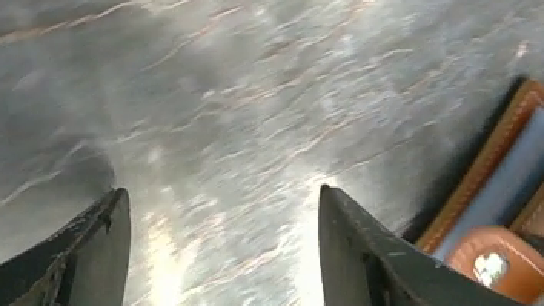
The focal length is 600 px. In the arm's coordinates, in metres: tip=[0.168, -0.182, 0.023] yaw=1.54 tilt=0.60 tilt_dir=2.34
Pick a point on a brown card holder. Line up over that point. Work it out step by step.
Brown card holder: pixel (530, 96)
Spot straight below the gripper: (196, 176)
Gap right in the image ≈ 0.119 m
Gap up in the image ≈ 0.005 m
Image right, in the arm's axes = (cos(yaw), sin(yaw)) = (cos(1.54), sin(1.54)) = (0.031, 1.000)
Image up, in the arm's axes = (-sin(yaw), cos(yaw)) = (-1.000, 0.031)
Move = gap right × image right + gap up × image up = 0.119 × (0.031, 1.000) + 0.005 × (-1.000, 0.031) = (-0.001, 0.119) m
Goal = tip + move = (0.168, -0.182) + (-0.001, 0.119) = (0.167, -0.063) m
Distance to move = √((-0.001)² + 0.119²) = 0.119 m
Lined up already (within 0.02 m)? 0.119 ≥ 0.02, so no
